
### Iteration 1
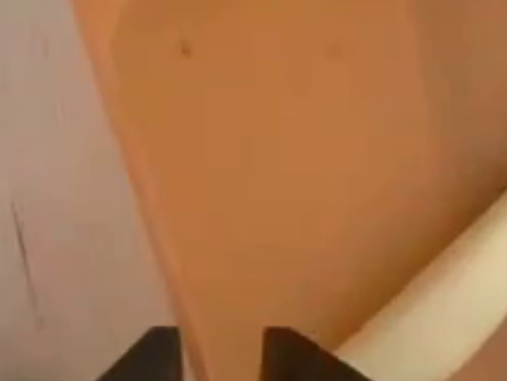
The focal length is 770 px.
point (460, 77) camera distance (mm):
185
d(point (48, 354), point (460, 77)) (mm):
112
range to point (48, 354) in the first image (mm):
162

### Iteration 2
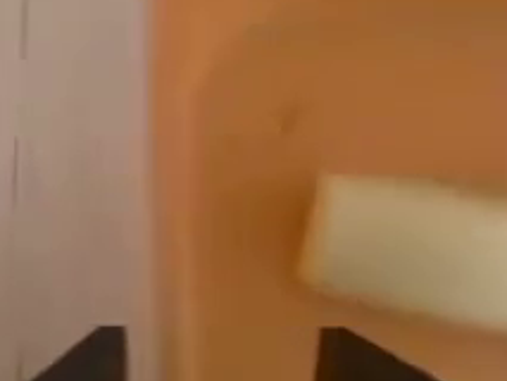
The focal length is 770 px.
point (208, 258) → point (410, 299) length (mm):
32
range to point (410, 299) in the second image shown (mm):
123

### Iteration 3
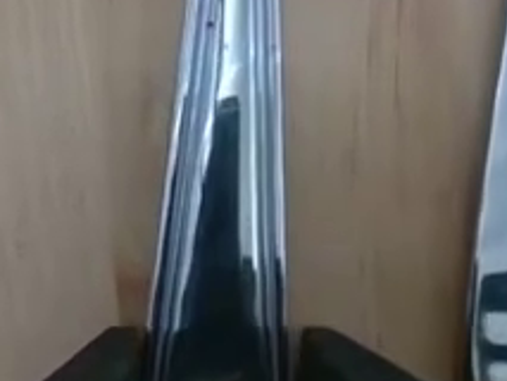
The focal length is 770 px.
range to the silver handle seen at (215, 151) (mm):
87
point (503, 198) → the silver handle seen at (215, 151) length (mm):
32
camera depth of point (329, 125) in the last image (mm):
88

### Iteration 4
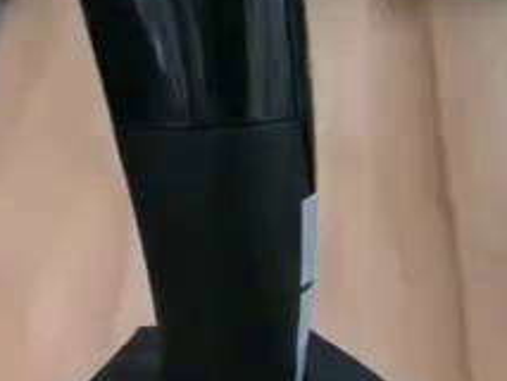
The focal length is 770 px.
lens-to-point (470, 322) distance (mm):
407
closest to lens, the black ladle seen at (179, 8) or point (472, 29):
black ladle seen at (179, 8)
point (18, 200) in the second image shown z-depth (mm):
121
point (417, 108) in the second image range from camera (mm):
128
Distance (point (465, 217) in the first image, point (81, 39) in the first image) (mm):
96
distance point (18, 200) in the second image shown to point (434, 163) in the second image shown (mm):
67
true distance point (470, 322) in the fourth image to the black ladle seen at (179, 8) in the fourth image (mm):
370
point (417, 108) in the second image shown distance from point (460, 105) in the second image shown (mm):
7
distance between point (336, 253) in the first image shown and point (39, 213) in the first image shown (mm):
67
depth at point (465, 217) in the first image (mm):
184
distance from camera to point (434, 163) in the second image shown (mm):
129
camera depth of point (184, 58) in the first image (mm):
171
